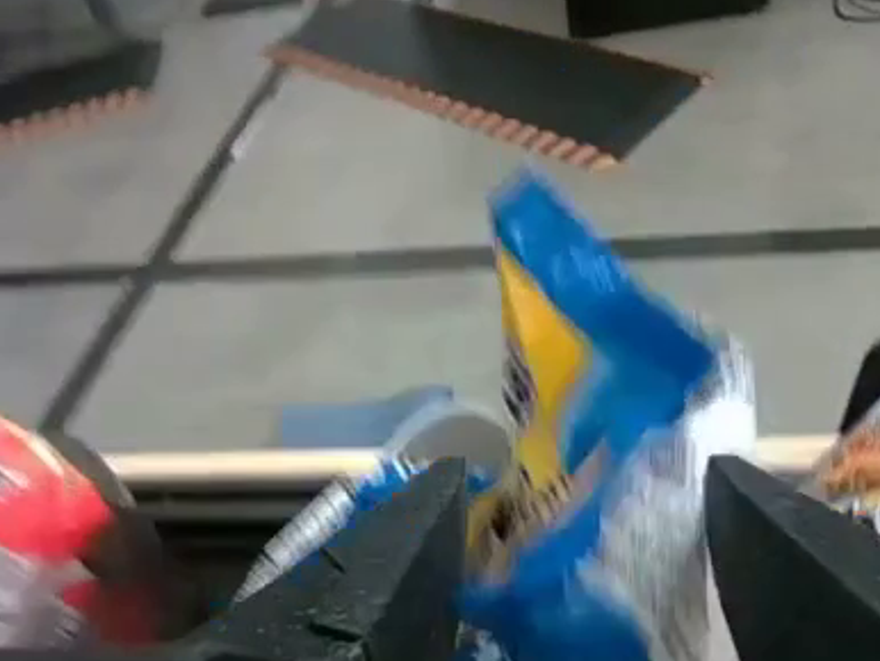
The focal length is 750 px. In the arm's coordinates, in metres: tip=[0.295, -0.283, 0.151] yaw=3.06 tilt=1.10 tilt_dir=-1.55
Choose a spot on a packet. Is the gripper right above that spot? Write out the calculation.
Packet: pixel (591, 598)
Where the gripper would land: (618, 553)
Error right in the image ≈ -0.005 m
Error up in the image ≈ -0.004 m
Image right, in the arm's axes = (cos(yaw), sin(yaw)) = (cos(3.06), sin(3.06)) = (-0.997, 0.082)
Image up, in the arm's axes = (-sin(yaw), cos(yaw)) = (-0.082, -0.997)
Move = error right · image right + error up · image up = -0.005 · (-0.997, 0.082) + (-0.004) · (-0.082, -0.997) = (0.005, 0.004) m
Goal = tip + move = (0.295, -0.283) + (0.005, 0.004) = (0.300, -0.279) m
Length of the move = √(0.005² + 0.004²) = 0.006 m
Lined up (within 0.02 m)? 0.006 < 0.02, so yes
